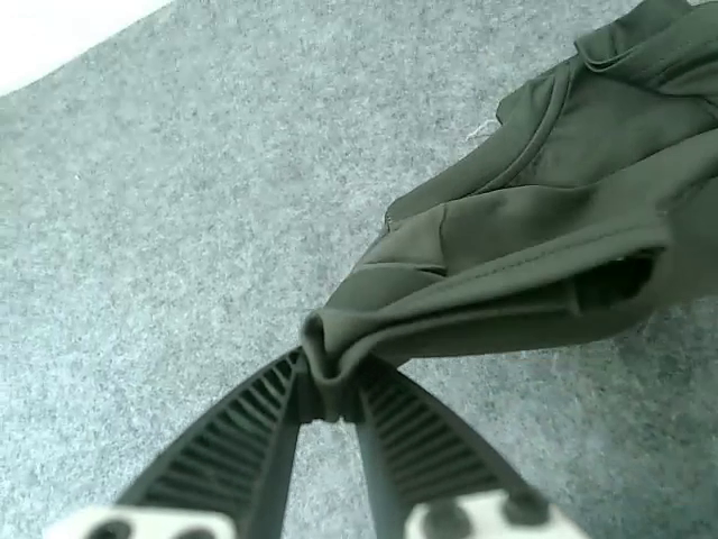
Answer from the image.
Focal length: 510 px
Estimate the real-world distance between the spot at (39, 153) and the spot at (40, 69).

Approximately 8.9 centimetres

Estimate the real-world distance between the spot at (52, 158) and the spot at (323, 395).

Approximately 43.7 centimetres

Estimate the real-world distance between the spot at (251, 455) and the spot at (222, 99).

Approximately 35.6 centimetres

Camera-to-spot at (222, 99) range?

Approximately 39.5 centimetres

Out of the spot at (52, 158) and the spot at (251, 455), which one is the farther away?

The spot at (52, 158)

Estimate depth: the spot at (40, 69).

Approximately 47.8 centimetres

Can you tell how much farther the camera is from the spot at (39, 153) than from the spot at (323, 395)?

Approximately 33.5 centimetres

